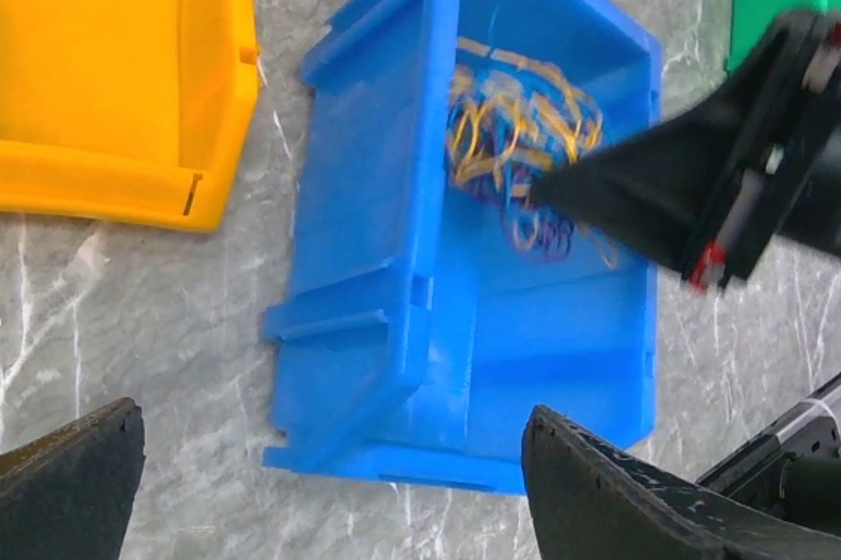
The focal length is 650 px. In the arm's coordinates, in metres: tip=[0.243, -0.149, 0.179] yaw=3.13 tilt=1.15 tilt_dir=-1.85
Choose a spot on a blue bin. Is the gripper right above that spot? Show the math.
Blue bin: pixel (463, 363)
Going straight down, the gripper lands at: (158, 435)
Offset right in the image ≈ 0.174 m
Offset up in the image ≈ 0.047 m
Image right, in the arm's axes = (cos(yaw), sin(yaw)) = (cos(3.13), sin(3.13)) = (-1.000, 0.012)
Image up, in the arm's axes = (-sin(yaw), cos(yaw)) = (-0.012, -1.000)
Move = offset right × image right + offset up × image up = 0.174 × (-1.000, 0.012) + 0.047 × (-0.012, -1.000) = (-0.175, -0.045) m
Target = tip + move = (0.243, -0.149) + (-0.175, -0.045) = (0.068, -0.194) m
Distance to move = √((-0.175)² + (-0.045)²) = 0.181 m
Lined up (within 0.02 m)? 0.181 ≥ 0.02, so no
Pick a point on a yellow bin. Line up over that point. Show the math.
Yellow bin: pixel (72, 84)
Going straight down, the gripper lands at: (158, 435)
Offset right in the image ≈ -0.051 m
Offset up in the image ≈ 0.154 m
Image right, in the arm's axes = (cos(yaw), sin(yaw)) = (cos(3.13), sin(3.13)) = (-1.000, 0.012)
Image up, in the arm's axes = (-sin(yaw), cos(yaw)) = (-0.012, -1.000)
Move = offset right × image right + offset up × image up = -0.051 × (-1.000, 0.012) + 0.154 × (-0.012, -1.000) = (0.049, -0.155) m
Target = tip + move = (0.243, -0.149) + (0.049, -0.155) = (0.292, -0.304) m
Distance to move = √(0.049² + (-0.155)²) = 0.163 m
Lined up to begin with (within 0.02 m)? 0.163 ≥ 0.02, so no
